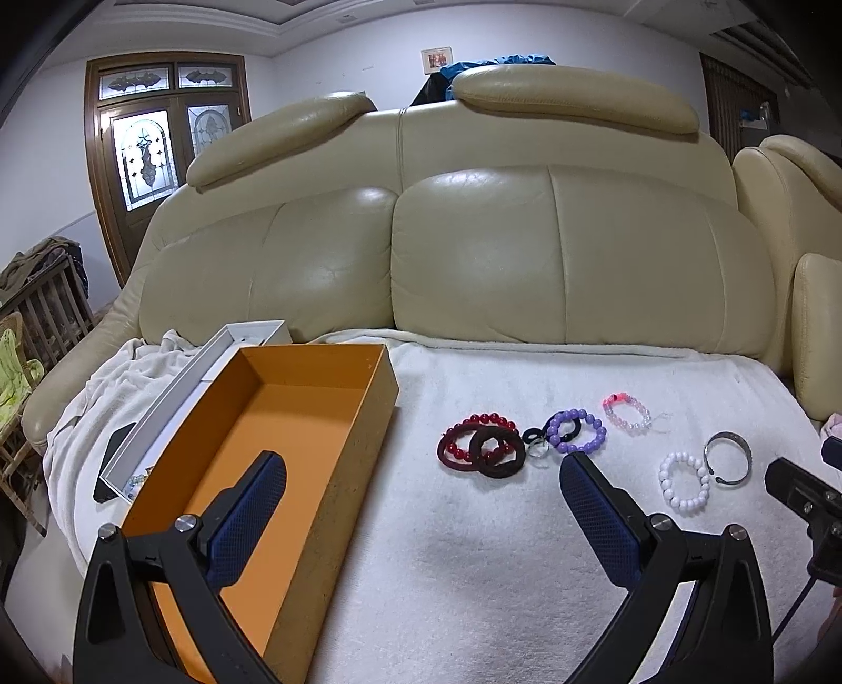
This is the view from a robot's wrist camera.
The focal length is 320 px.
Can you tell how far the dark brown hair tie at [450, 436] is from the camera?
The camera is 10.9 inches from the dark brown hair tie at [450, 436].
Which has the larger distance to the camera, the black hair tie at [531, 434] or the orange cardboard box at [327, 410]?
It's the orange cardboard box.
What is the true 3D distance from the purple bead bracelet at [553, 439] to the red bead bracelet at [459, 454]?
It comes to 3.3 inches.
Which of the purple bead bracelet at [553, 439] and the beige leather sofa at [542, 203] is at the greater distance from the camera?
The beige leather sofa is the farther one.
